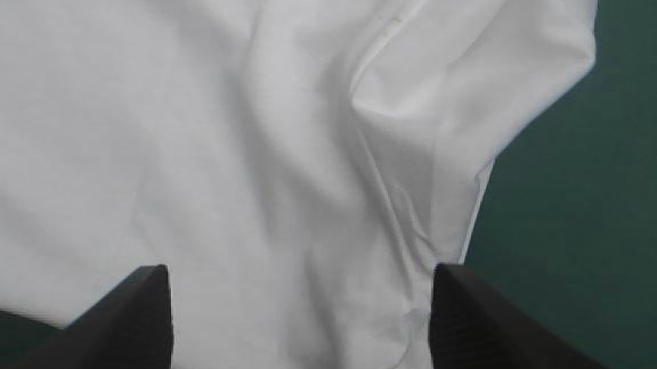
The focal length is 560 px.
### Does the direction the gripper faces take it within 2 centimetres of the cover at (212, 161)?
No

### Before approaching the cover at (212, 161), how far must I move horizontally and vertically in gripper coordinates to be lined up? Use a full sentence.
In gripper coordinates, pointing the fingers straight at the cover at (212, 161) calls for a shift of 3.8 centimetres to the left and 2.1 centimetres down.

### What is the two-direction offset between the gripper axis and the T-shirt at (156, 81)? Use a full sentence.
Lining the jaws up with the T-shirt at (156, 81) requires a translation of 6.5 centimetres to the left and 1.2 centimetres up.

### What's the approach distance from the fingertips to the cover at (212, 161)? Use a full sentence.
The axial distance from the jaws to the cover at (212, 161) is 14.1 centimetres.

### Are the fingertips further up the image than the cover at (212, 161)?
No.

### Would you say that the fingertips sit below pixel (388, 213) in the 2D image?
Yes.

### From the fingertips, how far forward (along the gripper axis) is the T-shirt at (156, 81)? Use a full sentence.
The approach-axis offset between the TCP and the T-shirt at (156, 81) is 15.9 centimetres.

